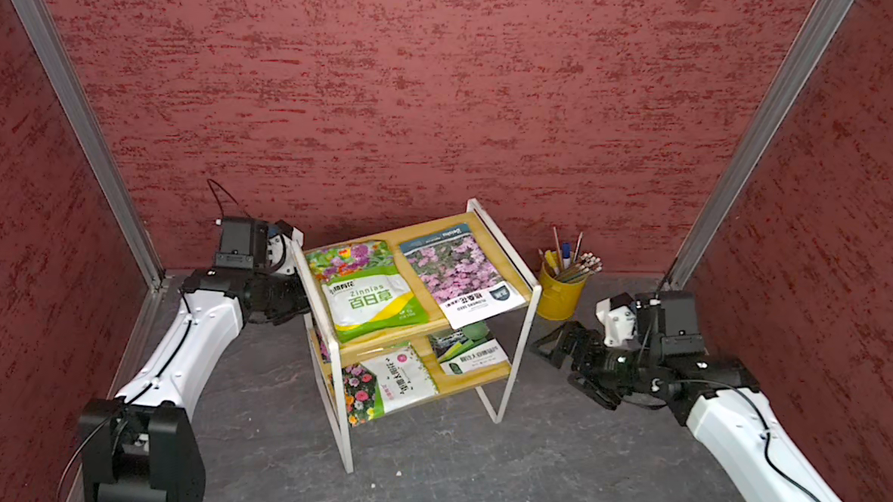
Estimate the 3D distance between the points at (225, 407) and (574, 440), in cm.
63.9
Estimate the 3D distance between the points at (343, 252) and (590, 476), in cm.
56.9
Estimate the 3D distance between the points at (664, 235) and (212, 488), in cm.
104.7
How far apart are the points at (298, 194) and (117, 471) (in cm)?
71.7
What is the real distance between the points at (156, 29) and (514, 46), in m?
0.565
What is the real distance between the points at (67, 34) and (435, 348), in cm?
77.1
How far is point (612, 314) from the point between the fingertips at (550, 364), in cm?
11.6
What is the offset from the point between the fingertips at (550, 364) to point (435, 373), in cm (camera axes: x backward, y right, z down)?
-4.4, -16.9, 1.9
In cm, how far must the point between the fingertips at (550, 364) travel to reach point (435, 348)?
18.5
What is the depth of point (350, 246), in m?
0.791
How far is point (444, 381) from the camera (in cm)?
86.0
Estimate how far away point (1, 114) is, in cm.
78.3
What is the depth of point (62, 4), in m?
0.834
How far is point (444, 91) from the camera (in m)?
0.930
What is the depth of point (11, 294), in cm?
80.5
